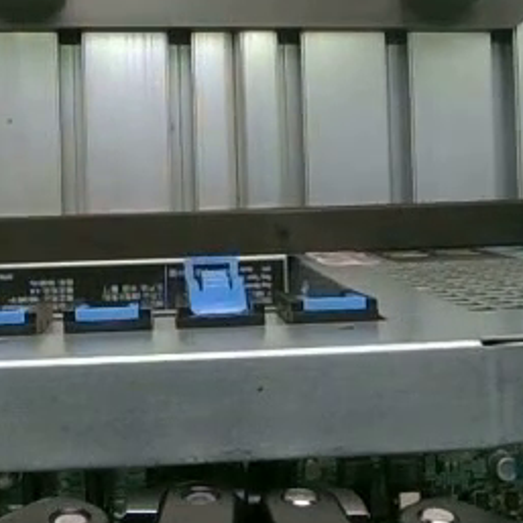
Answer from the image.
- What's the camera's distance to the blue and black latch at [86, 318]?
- 14.2cm
